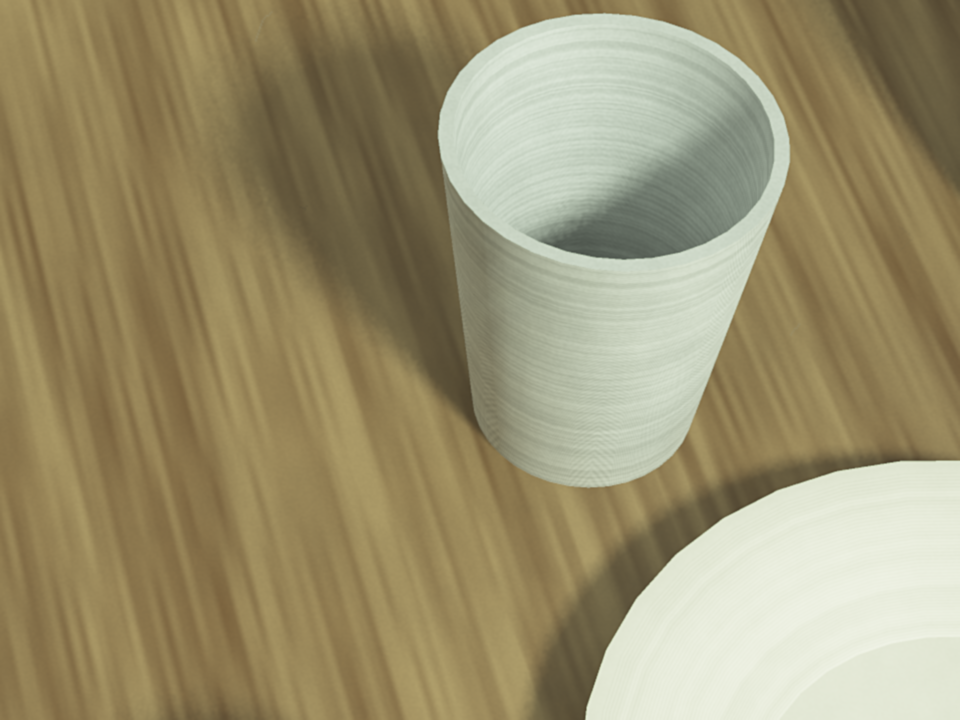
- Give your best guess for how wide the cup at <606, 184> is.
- 6.7 cm
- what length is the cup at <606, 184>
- 10.3 cm
